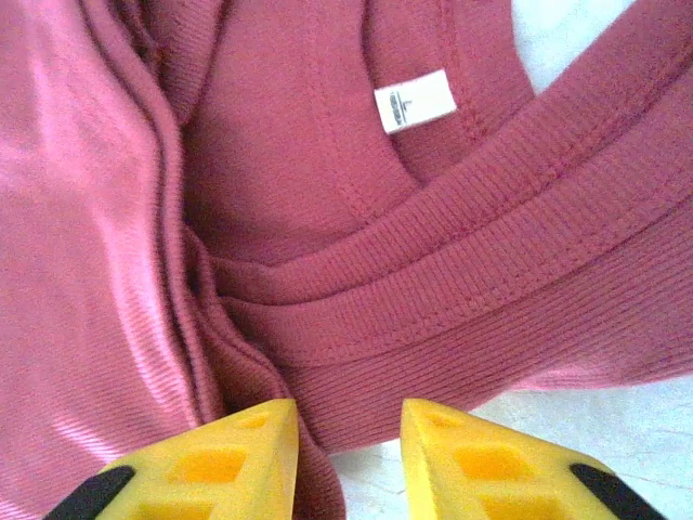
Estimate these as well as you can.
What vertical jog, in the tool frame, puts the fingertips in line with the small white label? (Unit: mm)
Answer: Up: 60 mm
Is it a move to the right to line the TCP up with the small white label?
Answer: Yes
